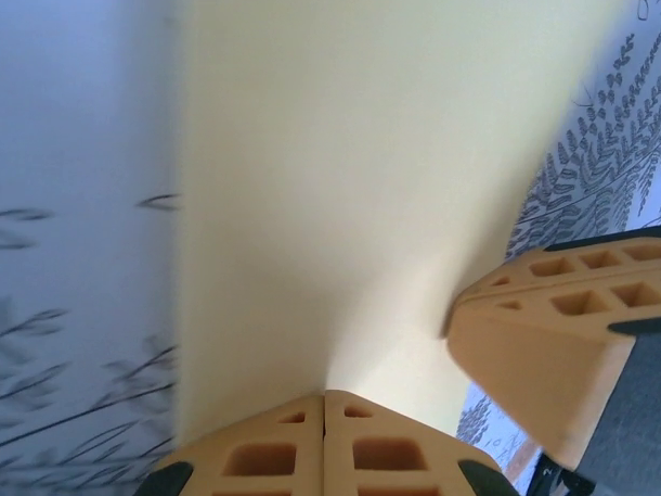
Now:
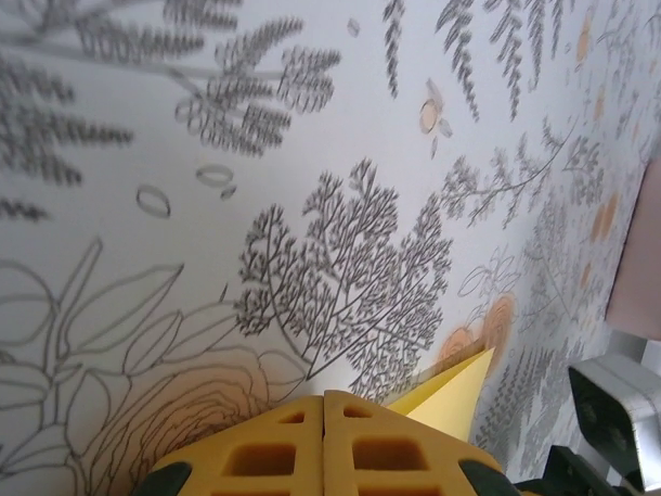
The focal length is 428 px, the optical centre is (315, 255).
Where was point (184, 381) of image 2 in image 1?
moved
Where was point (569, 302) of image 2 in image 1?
out of view
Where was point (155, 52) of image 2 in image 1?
out of view
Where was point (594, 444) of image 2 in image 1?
out of view
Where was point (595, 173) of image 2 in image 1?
out of view
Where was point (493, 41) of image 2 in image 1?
out of view
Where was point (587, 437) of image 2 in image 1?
out of view
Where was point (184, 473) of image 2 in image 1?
on the gripper
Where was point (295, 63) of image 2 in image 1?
out of view
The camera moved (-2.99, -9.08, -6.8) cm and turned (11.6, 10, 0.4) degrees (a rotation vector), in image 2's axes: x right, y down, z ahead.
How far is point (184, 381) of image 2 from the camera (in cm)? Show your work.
In image 1: it moved, so can't triangulate
Estimated depth ≈ 6.9 cm
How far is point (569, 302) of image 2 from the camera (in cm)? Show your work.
In image 1: out of view, so can't triangulate
Estimated depth ≈ 28.9 cm
